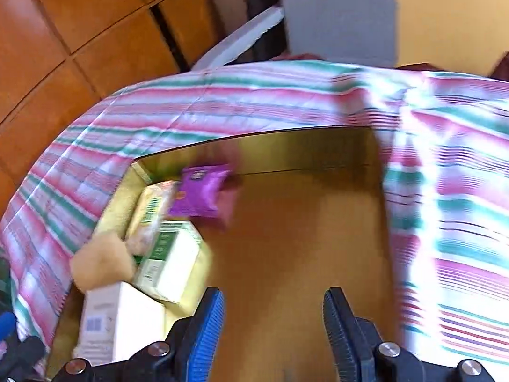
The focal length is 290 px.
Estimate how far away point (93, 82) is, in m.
0.762
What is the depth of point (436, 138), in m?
0.280
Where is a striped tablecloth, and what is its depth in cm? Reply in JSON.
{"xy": [490, 227], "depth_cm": 20.0}
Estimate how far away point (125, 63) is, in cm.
84.8
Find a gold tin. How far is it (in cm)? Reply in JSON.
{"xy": [308, 157], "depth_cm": 27.9}
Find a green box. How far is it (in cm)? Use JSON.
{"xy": [167, 260], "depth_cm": 23.5}
